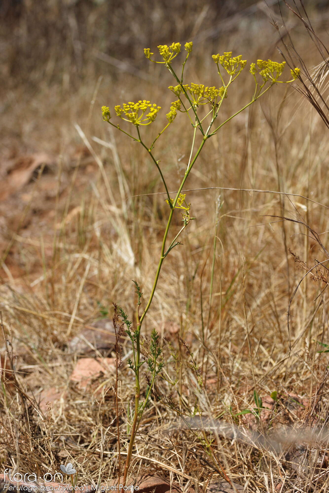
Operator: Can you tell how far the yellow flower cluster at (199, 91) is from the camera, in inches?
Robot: Maybe 26.4in.
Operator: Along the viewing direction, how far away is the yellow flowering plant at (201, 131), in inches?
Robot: Depth: 25.4in.
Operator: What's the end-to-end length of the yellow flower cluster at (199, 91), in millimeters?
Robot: Looks like 81mm.
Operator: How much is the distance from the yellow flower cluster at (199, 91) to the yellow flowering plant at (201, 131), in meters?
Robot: Just about 0.065m.
